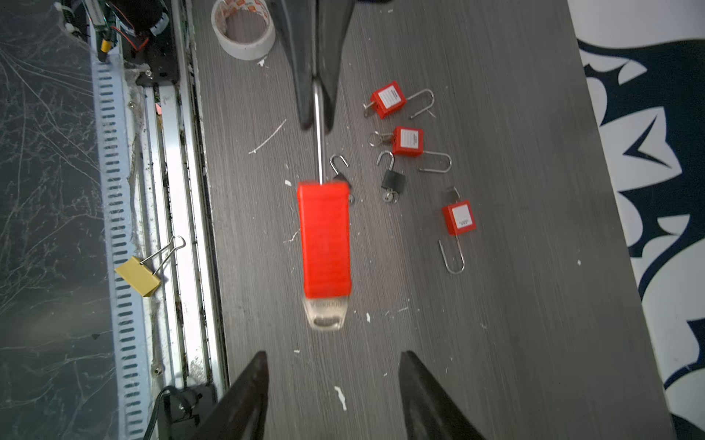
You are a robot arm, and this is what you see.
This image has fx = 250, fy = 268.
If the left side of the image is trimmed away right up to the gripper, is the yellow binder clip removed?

yes

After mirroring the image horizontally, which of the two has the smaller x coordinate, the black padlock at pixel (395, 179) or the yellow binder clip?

the black padlock

